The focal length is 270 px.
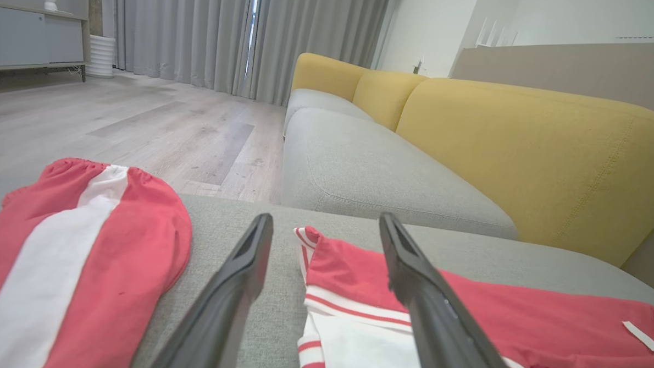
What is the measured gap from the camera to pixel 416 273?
7.6cm

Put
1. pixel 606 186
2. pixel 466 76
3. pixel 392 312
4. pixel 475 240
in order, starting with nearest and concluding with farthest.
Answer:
pixel 392 312 → pixel 475 240 → pixel 606 186 → pixel 466 76

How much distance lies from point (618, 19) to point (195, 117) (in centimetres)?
242.4

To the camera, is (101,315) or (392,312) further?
(392,312)

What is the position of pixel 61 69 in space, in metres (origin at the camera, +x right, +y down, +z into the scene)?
(-2.352, -1.020, 2.301)

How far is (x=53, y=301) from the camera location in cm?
13.6

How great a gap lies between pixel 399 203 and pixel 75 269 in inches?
20.61

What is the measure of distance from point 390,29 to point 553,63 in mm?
2280

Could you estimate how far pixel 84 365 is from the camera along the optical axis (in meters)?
0.11

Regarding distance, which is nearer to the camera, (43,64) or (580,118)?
(580,118)

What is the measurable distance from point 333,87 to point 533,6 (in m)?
1.59

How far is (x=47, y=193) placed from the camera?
21.1 cm

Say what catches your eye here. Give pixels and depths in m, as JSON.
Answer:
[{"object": "grey sofa seat", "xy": [369, 176], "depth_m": 0.622}, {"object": "striped garment", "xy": [55, 259], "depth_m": 0.155}]

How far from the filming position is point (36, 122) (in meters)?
1.27

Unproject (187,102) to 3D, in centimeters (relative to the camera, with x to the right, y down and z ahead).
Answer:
(-125.5, -73.9, 243.9)

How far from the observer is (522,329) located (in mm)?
211

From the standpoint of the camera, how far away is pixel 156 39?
305.7 cm

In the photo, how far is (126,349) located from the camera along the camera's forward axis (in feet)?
0.41
